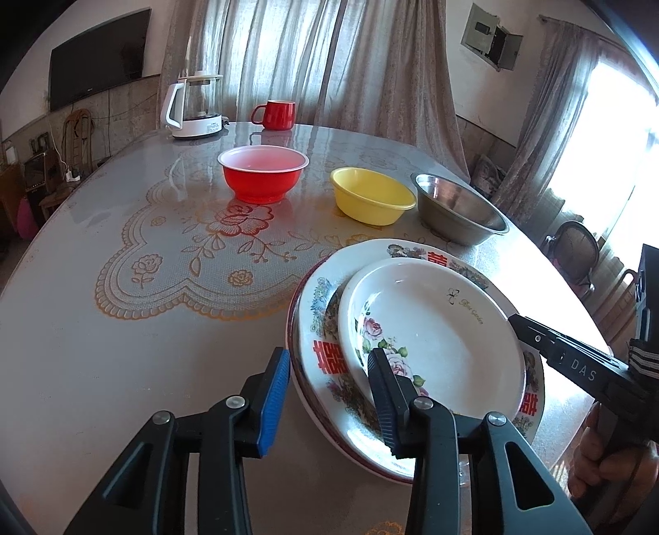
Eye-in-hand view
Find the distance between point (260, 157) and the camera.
317 millimeters
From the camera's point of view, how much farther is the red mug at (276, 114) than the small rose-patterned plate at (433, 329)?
381 millimeters
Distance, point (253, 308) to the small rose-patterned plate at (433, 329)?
141 millimeters
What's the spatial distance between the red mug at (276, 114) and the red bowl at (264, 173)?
481 millimeters
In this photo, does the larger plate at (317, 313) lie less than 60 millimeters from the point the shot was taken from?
nope
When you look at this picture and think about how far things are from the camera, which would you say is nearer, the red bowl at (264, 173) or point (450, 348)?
point (450, 348)
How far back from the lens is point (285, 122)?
590 millimeters
